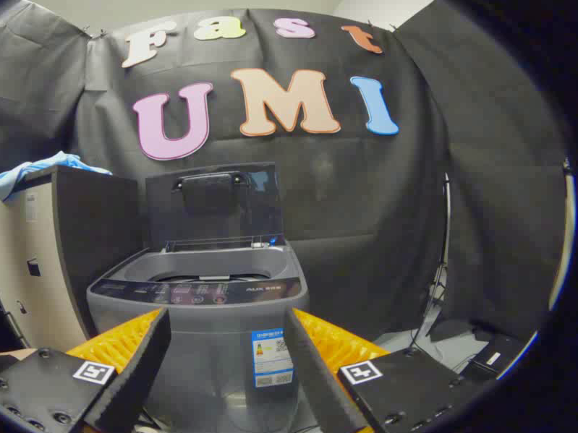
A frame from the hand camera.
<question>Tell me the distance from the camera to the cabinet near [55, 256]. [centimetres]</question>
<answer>About 20.9 cm.</answer>
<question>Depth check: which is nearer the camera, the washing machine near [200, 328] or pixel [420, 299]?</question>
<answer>The washing machine near [200, 328].</answer>
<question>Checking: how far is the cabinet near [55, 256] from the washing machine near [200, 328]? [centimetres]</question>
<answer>About 24.5 cm.</answer>
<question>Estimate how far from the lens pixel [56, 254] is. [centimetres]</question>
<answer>About 21.0 cm.</answer>
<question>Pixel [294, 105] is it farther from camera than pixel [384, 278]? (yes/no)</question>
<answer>No.</answer>
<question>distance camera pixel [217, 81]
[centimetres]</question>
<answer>About 65.9 cm.</answer>
